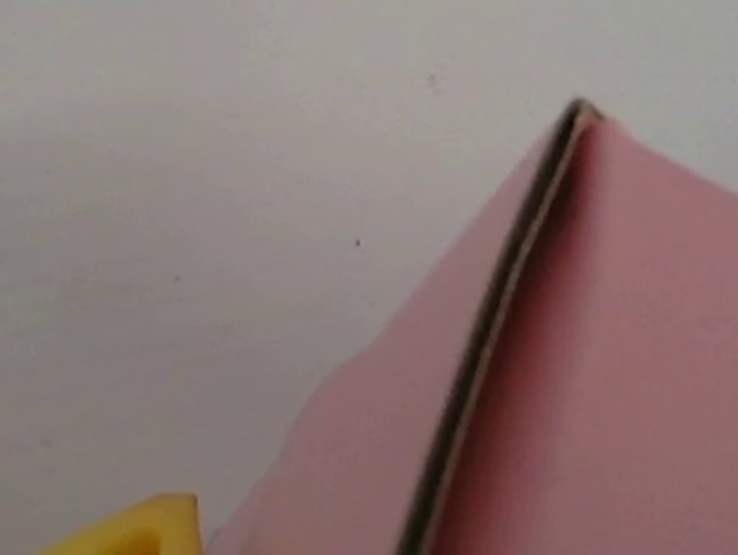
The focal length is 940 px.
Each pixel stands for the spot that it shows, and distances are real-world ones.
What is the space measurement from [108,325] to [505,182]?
0.082m

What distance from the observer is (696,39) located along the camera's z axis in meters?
0.216

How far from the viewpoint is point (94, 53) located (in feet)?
0.540

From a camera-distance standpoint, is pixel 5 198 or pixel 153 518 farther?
pixel 5 198

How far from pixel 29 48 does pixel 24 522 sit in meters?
0.083

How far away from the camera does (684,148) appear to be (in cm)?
20.0

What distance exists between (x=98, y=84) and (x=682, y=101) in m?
0.122

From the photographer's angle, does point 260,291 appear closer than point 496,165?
Yes

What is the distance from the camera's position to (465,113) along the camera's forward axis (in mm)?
186

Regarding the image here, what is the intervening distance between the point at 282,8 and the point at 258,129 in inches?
1.17

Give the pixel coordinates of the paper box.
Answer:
(679, 479)

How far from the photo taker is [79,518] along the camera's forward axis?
0.436ft

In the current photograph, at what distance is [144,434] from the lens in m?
0.141

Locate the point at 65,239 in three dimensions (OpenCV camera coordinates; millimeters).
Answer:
(-50, -6, 149)

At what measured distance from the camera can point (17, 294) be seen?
143mm

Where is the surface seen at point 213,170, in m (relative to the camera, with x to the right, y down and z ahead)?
(-0.028, -0.019, 0.163)

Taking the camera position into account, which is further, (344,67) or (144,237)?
(344,67)

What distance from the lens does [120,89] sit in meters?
0.163
